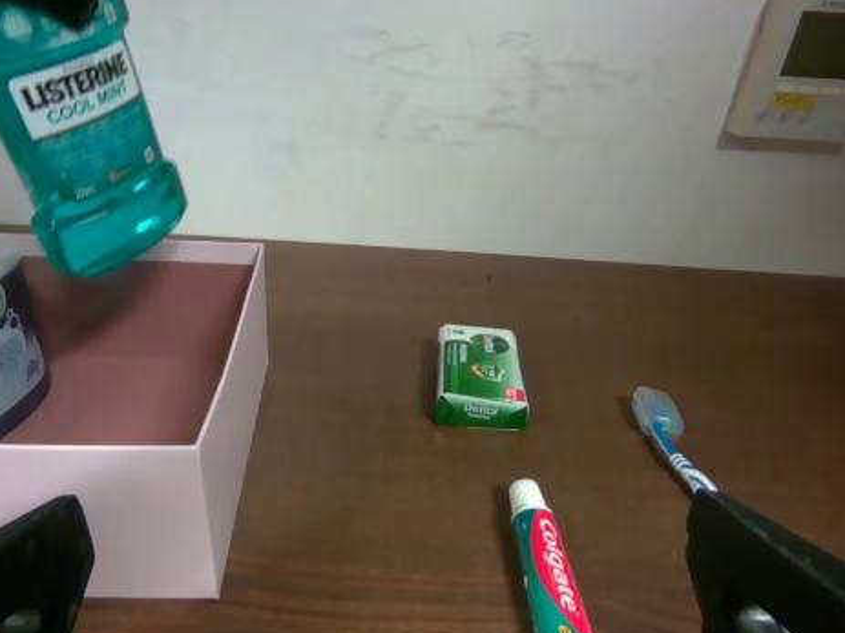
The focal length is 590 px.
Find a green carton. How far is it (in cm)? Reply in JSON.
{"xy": [479, 385], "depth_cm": 37.3}
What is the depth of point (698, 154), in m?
0.582
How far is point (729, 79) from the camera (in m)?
0.549
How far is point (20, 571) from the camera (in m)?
0.078
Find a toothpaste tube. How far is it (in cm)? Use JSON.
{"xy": [552, 588], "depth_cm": 25.8}
